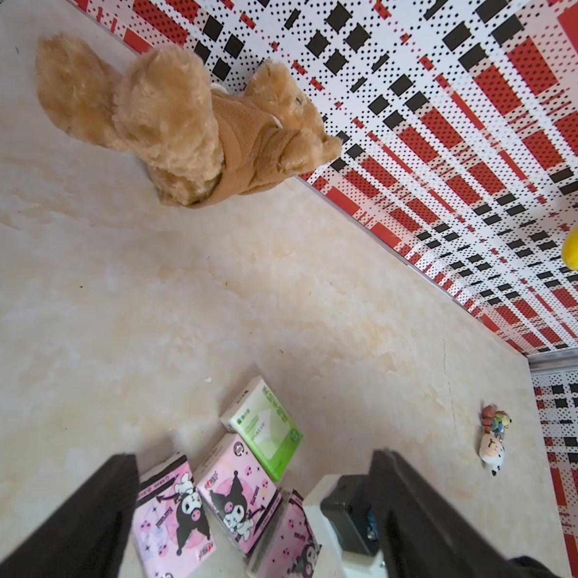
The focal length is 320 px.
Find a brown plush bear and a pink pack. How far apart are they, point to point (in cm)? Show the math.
Brown plush bear: at (217, 145), depth ≈ 27.9 cm
Pink pack: at (236, 486), depth ≈ 27.9 cm
Offset across the image ≈ 27.5 cm
Depth offset = 27.9 - 27.9 = 0.0 cm
Distance = √(offset across the image² + depth offset²) = √(27.5² + 0.0²) = 27.5 cm
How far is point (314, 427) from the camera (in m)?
0.38
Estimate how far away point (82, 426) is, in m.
0.25
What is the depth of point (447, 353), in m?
0.60
